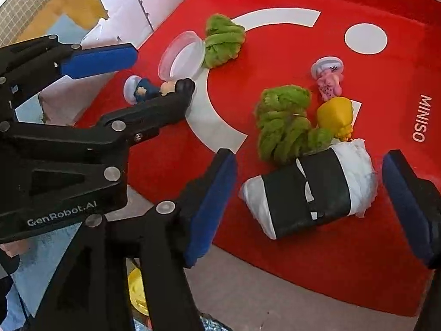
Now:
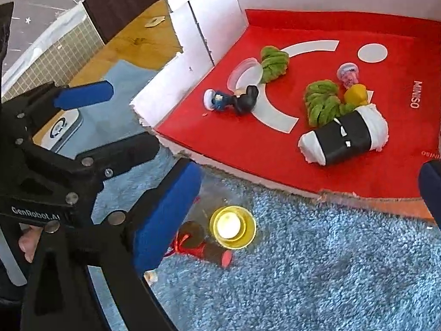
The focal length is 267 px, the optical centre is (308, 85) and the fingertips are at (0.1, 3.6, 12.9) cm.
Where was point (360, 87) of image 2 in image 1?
[343, 103]
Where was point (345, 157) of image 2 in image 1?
[308, 229]
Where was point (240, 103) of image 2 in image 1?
[168, 104]
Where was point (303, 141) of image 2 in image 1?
[247, 194]
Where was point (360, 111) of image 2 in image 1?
[339, 152]
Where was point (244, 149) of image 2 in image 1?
[168, 175]
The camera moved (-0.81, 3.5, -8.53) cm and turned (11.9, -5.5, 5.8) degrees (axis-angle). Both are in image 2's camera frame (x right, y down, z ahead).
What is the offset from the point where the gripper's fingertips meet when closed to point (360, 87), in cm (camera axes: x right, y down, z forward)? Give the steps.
Same point in image 1: (343, 103)
Lens distortion: small
Corrected for the turn = (343, 103) rotated by (-11.9, 5.5, -5.8) degrees = (376, 156)
Disparity in y = 156 - 87 = 69 px
Pixels from centre = 156 - 85 = 71 px
Depth = (focal length · move down - pixels from centre · move ahead) / disparity = (267 · 3.5 - 71 · (-8.53)) / 69 = (934.5 - (-605.63)) / 69 = 1540.13 / 69 = 22.3 cm
Right of the camera = (x - centre x) · depth / focal length = (360 - 308) · 22.3 / 267 = 4.3 cm
Down from the camera = (y - centre y) · depth / focal length = (87 - 85) · 22.3 / 267 = 0.2 cm
Offset = (right, down, depth) - fingertips = (4.3, 0.2, 22.3) - (0.1, 3.6, 12.9) = (4.2, -3.4, 9.4) cm
Is that point where the fingertips would close? no
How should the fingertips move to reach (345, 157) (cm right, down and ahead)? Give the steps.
Same point in image 1: (308, 229)
Lens distortion: significant, but it mostly cancels in the depth
Corrected for the turn = (308, 229) rotated by (-11.9, 5.5, -5.8) degrees = (356, 310)
Disparity in y = 310 - 157 = 153 px
Pixels from centre = 310 - 85 = 225 px
Depth = (focal length · move down - pixels from centre · move ahead) / disparity = (267 · 3.5 - 225 · (-8.53)) / 153 = (934.5 - (-1919.25)) / 153 = 2853.75 / 153 = 18.7 cm
Right of the camera ≈ 2.7 cm
Down from the camera ≈ 5.2 cm
Offset = (right, down, depth) - fingertips = (2.7, 5.2, 18.7) - (0.1, 3.6, 12.9) = (2.6, 1.6, 5.8) cm
Is that point where the fingertips would close? no
